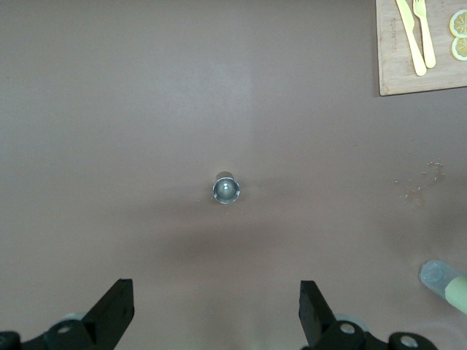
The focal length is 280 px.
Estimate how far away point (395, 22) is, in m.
0.571
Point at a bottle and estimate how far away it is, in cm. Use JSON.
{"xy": [445, 281], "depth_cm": 63.3}
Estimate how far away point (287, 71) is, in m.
0.589
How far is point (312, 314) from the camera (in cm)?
12.5
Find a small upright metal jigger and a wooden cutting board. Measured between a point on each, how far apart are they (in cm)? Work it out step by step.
Small upright metal jigger: pixel (226, 189), depth ≈ 51.5 cm
Wooden cutting board: pixel (401, 72), depth ≈ 58.9 cm
Offset across the image ≈ 43.9 cm
Depth offset = 58.9 − 51.5 = 7.4 cm
Distance = √(offset across the image² + depth offset²) = √(43.9² + 7.4²) = 44.5 cm
